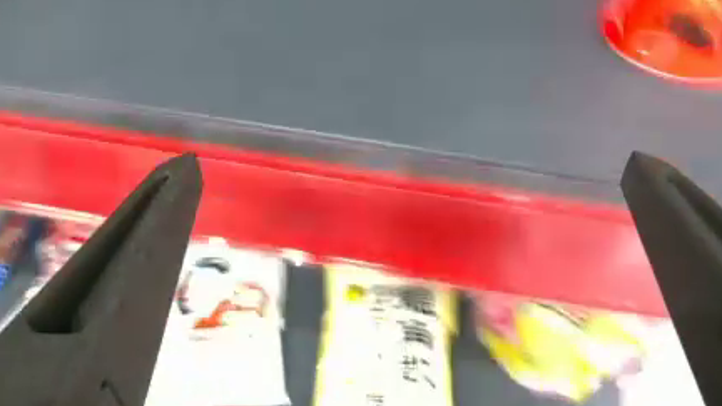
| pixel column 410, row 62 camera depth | 0.21 meters |
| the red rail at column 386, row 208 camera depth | 0.19 meters |
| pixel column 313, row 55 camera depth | 0.21 meters |
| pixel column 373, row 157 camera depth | 0.19 meters |
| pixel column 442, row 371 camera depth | 0.51 meters |
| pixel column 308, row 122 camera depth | 0.19 meters |
